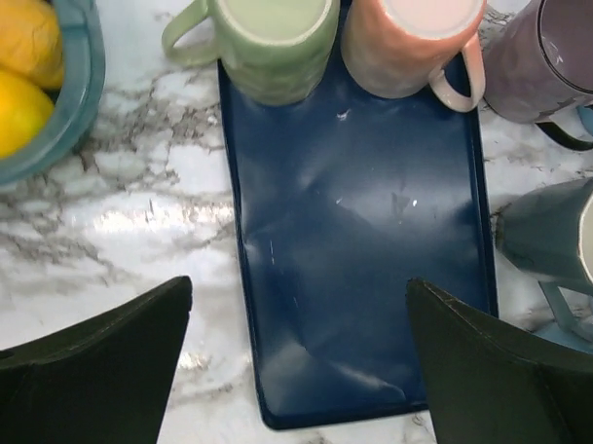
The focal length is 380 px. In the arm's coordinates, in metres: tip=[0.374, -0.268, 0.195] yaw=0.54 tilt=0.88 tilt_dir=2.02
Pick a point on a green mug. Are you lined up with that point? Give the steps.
Green mug: pixel (271, 44)
Going straight down, the gripper lands at: (286, 261)
Error right in the picture ~ -0.011 m
Error up in the picture ~ 0.137 m
Picture right, in the arm's axes = (cos(yaw), sin(yaw)) = (cos(0.54), sin(0.54)) = (0.858, 0.514)
Picture up, in the arm's axes = (-sin(yaw), cos(yaw)) = (-0.514, 0.858)
Move = error right * picture right + error up * picture up = -0.011 * (0.858, 0.514) + 0.137 * (-0.514, 0.858) = (-0.080, 0.112) m
New position = tip + move = (0.374, -0.268) + (-0.080, 0.112) = (0.294, -0.156) m
Distance to move = sqrt((-0.080)**2 + 0.112**2) = 0.138 m
Lined up (within 0.02 m)? 0.138 >= 0.02, so no
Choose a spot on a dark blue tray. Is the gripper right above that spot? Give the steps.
Dark blue tray: pixel (360, 195)
Going straight down, the gripper lands at: (286, 261)
Error right in the picture ~ 0.065 m
Error up in the picture ~ 0.056 m
Picture right, in the arm's axes = (cos(yaw), sin(yaw)) = (cos(0.54), sin(0.54)) = (0.858, 0.514)
Picture up, in the arm's axes = (-sin(yaw), cos(yaw)) = (-0.514, 0.858)
Move = error right * picture right + error up * picture up = 0.065 * (0.858, 0.514) + 0.056 * (-0.514, 0.858) = (0.027, 0.081) m
New position = tip + move = (0.374, -0.268) + (0.027, 0.081) = (0.401, -0.187) m
Distance to move = sqrt(0.027**2 + 0.081**2) = 0.085 m
Lined up (within 0.02 m)? 0.085 >= 0.02, so no
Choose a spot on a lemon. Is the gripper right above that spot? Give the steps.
Lemon: pixel (26, 107)
Going straight down, the gripper lands at: (286, 261)
Error right in the picture ~ -0.173 m
Error up in the picture ~ 0.107 m
Picture right, in the arm's axes = (cos(yaw), sin(yaw)) = (cos(0.54), sin(0.54)) = (0.858, 0.514)
Picture up, in the arm's axes = (-sin(yaw), cos(yaw)) = (-0.514, 0.858)
Move = error right * picture right + error up * picture up = -0.173 * (0.858, 0.514) + 0.107 * (-0.514, 0.858) = (-0.203, 0.003) m
New position = tip + move = (0.374, -0.268) + (-0.203, 0.003) = (0.171, -0.265) m
Distance to move = sqrt((-0.203)**2 + 0.003**2) = 0.203 m
Lined up (within 0.02 m)? 0.203 >= 0.02, so no
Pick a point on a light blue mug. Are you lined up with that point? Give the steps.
Light blue mug: pixel (587, 122)
Going straight down, the gripper lands at: (286, 261)
Error right in the picture ~ 0.272 m
Error up in the picture ~ 0.123 m
Picture right, in the arm's axes = (cos(yaw), sin(yaw)) = (cos(0.54), sin(0.54)) = (0.858, 0.514)
Picture up, in the arm's axes = (-sin(yaw), cos(yaw)) = (-0.514, 0.858)
Move = error right * picture right + error up * picture up = 0.272 * (0.858, 0.514) + 0.123 * (-0.514, 0.858) = (0.170, 0.245) m
New position = tip + move = (0.374, -0.268) + (0.170, 0.245) = (0.544, -0.023) m
Distance to move = sqrt(0.170**2 + 0.245**2) = 0.298 m
Lined up (within 0.02 m)? 0.298 >= 0.02, so no
